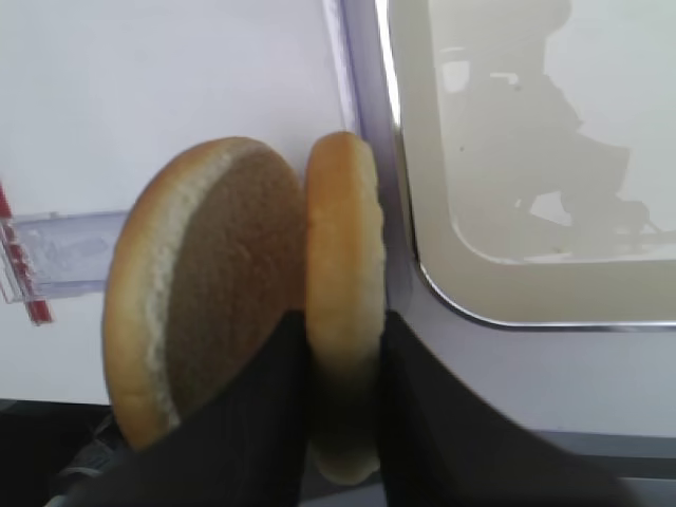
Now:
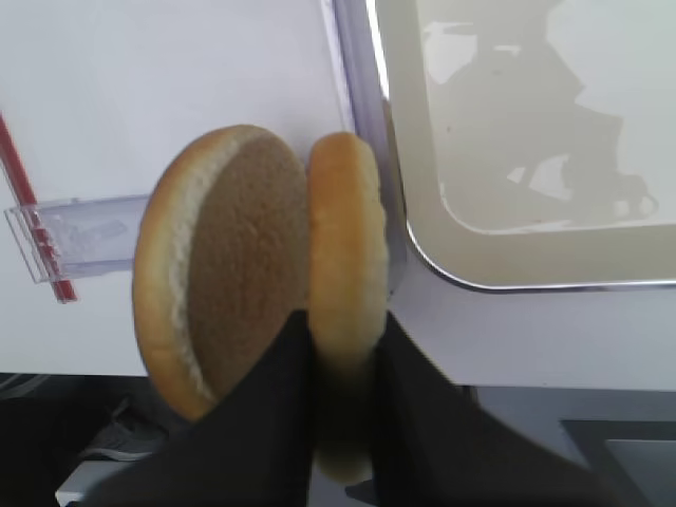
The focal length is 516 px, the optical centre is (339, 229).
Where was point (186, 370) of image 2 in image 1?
[163, 419]
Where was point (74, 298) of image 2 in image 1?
[49, 320]
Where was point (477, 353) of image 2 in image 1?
[486, 392]
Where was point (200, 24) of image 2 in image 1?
[194, 29]
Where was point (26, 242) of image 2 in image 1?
[1, 258]
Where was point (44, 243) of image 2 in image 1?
[19, 260]
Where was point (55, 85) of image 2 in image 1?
[36, 90]
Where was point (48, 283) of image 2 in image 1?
[21, 303]
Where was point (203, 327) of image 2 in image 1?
[184, 368]
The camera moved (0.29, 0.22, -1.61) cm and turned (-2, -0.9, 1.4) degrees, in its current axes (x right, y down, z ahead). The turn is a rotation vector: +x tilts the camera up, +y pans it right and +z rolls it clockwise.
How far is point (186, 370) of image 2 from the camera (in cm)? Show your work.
Match in image 1: (163, 419)
Lens distortion: small
With the camera's turn undone = (163, 419) rotated by (2, 0.9, -1.4) degrees = (178, 402)
Parallax in y = 402 - 370 = 32 px
Pixels from centre = 402 - 229 = 173 px
Depth = (focal length × move down - pixels from centre × move ahead) / parallax = (516 × 0.22 - 173 × (-1.61)) / 32 = (113.52 - (-278.53)) / 32 = 392.05 / 32 = 12.3 cm
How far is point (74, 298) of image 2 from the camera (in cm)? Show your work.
Match in image 1: (49, 320)
Lens distortion: small
With the camera's turn undone = (49, 320) rotated by (2, 0.9, -1.4) degrees = (63, 308)
Parallax in x = 63 - 74 = -11 px
Pixels from centre = 63 - 339 = -276 px
Depth = (focal length × move right - pixels from centre × move ahead) / parallax = (516 × 0.29 - (-276) × (-1.61)) / (-11) = (149.64 - 444.36) / (-11) = -294.72 / (-11) = 26.8 cm
